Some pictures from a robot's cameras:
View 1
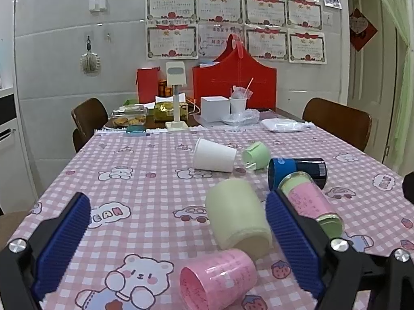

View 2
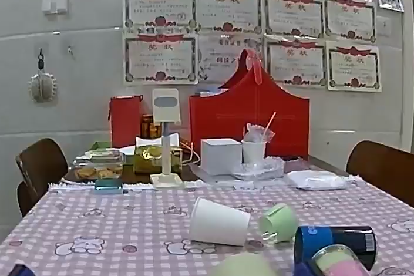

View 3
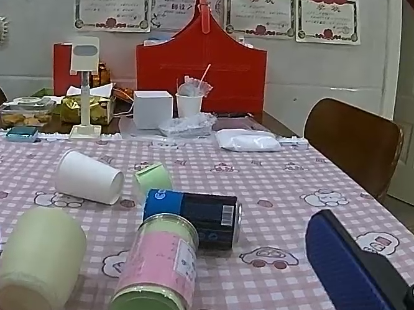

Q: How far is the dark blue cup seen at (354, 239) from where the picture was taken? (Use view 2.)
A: 42.6 centimetres.
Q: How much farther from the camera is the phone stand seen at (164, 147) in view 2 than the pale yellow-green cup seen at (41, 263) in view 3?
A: 59.1 centimetres.
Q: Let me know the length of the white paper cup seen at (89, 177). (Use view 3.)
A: 10.2 centimetres.
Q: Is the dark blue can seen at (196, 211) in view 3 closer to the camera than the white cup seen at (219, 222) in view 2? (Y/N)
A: Y.
